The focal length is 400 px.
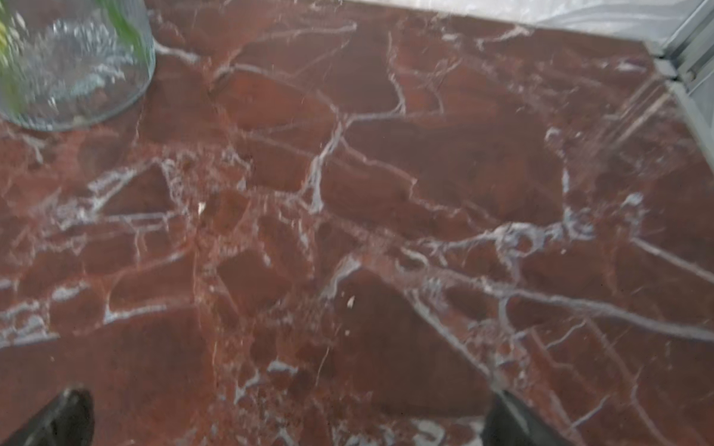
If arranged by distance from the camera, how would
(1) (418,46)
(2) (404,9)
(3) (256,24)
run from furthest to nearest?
(2) (404,9)
(1) (418,46)
(3) (256,24)

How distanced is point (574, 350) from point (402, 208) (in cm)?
11.2

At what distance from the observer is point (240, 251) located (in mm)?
229

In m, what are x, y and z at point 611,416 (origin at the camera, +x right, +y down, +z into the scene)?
(0.120, 0.086, 0.232)

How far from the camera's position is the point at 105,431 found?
175 millimetres

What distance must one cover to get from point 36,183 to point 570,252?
33.4 centimetres

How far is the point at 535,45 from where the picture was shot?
0.381 meters

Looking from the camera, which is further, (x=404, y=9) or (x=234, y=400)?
(x=404, y=9)

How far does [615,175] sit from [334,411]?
24.9 cm

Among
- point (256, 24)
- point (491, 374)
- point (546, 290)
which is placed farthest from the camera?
point (256, 24)

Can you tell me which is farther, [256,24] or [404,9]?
[404,9]

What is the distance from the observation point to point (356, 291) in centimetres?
23.3

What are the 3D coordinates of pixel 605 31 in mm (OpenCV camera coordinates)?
(247, -184, 442)

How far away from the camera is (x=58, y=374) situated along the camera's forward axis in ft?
0.588

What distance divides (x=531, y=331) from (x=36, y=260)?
27.5cm

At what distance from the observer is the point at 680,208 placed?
1.025ft

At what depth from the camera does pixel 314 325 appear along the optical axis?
0.219m

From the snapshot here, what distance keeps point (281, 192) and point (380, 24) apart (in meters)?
0.196

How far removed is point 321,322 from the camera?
220mm

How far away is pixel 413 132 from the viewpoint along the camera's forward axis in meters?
0.301

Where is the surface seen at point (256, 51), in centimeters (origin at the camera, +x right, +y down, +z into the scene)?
(-8.4, -13.3, 31.3)

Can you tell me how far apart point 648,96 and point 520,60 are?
0.332ft

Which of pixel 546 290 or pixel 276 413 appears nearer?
pixel 276 413
